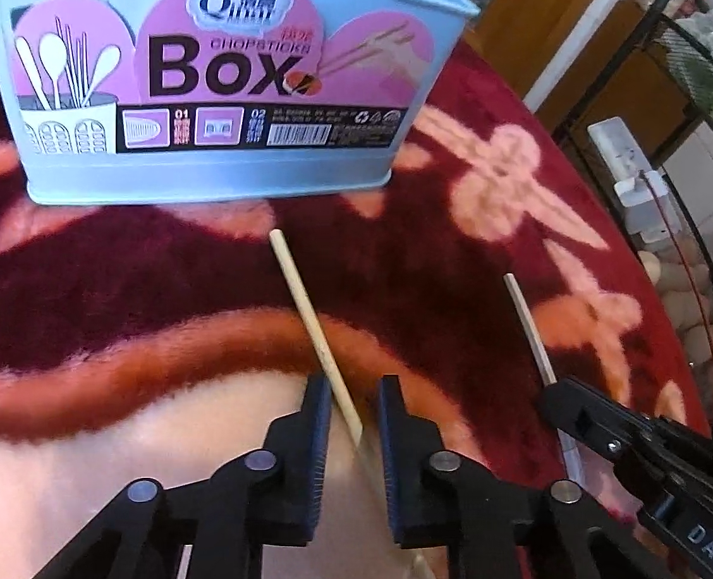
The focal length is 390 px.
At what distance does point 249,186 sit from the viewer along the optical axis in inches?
6.51

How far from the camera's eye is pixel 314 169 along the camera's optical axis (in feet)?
0.56

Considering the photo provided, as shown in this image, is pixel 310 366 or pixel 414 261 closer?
pixel 310 366

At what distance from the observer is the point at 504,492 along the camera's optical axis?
0.226 ft

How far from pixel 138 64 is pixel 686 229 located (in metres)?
0.64

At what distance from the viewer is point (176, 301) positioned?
0.13 metres

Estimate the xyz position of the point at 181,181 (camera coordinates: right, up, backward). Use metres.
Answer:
(-0.074, 0.046, -0.150)

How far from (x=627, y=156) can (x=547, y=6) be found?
1135 mm

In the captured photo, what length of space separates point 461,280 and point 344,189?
0.07 metres

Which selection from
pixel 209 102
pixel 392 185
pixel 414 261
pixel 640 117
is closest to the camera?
pixel 209 102

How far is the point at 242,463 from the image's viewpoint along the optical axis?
0.251ft

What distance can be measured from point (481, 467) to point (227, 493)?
0.05 m

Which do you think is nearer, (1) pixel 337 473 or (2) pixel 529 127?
(1) pixel 337 473

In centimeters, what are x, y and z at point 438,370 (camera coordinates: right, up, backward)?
(3.1, -3.1, -14.5)

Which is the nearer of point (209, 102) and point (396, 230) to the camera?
point (209, 102)

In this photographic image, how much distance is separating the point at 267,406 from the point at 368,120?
0.12 meters

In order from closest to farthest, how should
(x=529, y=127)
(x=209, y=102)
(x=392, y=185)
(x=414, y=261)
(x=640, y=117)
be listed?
(x=209, y=102) → (x=414, y=261) → (x=392, y=185) → (x=529, y=127) → (x=640, y=117)

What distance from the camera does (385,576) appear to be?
100 mm

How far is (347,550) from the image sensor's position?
10.2cm

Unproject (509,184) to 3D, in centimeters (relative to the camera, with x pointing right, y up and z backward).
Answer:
(10.4, 7.1, -24.4)

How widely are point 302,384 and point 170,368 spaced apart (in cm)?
4.4

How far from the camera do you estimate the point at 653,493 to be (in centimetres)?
8.4

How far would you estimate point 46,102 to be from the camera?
94 mm
